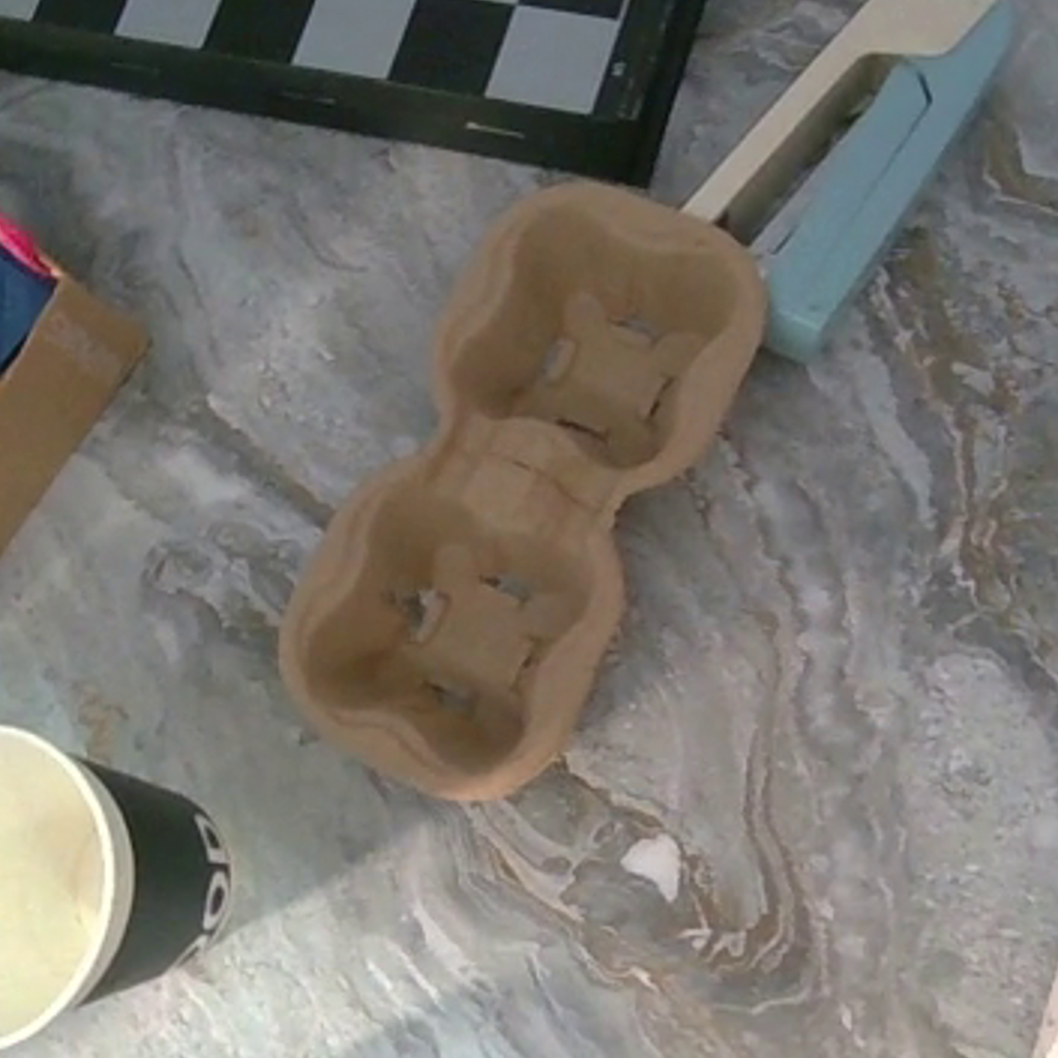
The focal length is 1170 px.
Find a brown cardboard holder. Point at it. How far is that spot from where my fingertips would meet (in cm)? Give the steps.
Where the fingertips would meet: pixel (571, 1052), depth ≈ 9.3 cm
Brown cardboard holder: pixel (457, 600), depth ≈ 42.4 cm
Ahead = object depth - fingertip depth = 42.4 - 9.3 = 33.1 cm
Right of the fingertips ≈ -3.8 cm
Down from the fingertips ≈ -3.9 cm
Distance = √(ahead² + right² + down²) = √(33.1² + (-3.8)² + (-3.9)²) = 33.5 cm
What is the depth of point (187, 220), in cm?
48.4
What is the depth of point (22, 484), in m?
0.452
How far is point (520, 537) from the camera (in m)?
0.389
